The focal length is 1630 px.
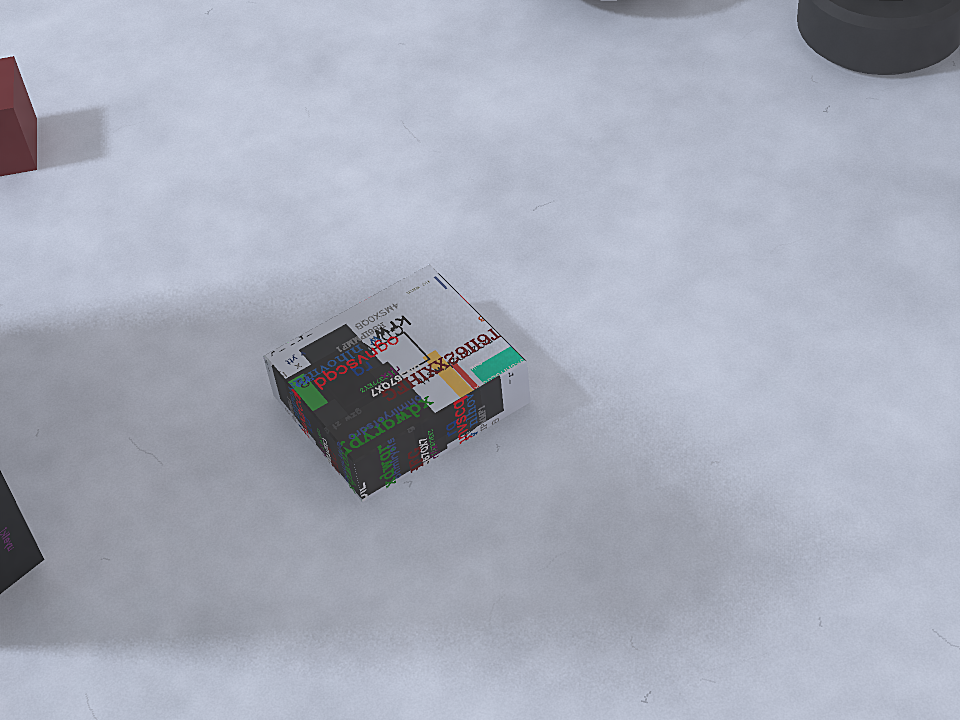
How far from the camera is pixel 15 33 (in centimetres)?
88.8

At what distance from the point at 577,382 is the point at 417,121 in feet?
0.624

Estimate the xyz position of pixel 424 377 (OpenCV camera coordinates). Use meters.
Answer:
(-0.023, 0.007, 0.667)

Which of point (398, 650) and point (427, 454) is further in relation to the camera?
point (427, 454)

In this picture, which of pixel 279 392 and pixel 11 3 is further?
pixel 11 3

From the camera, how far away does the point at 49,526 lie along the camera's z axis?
0.667 m

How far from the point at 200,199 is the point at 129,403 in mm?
128

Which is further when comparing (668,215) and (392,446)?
(668,215)

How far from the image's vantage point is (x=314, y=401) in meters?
0.664

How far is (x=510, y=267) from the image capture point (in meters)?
0.744

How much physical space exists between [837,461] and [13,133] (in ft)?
1.391

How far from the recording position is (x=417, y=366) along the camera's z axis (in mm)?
672

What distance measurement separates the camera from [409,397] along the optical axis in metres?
0.661

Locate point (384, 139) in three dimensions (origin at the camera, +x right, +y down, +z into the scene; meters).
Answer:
(-0.047, -0.109, 0.808)

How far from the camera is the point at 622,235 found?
29.59 inches

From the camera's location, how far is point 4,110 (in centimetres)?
78.2

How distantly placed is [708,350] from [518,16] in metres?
0.254
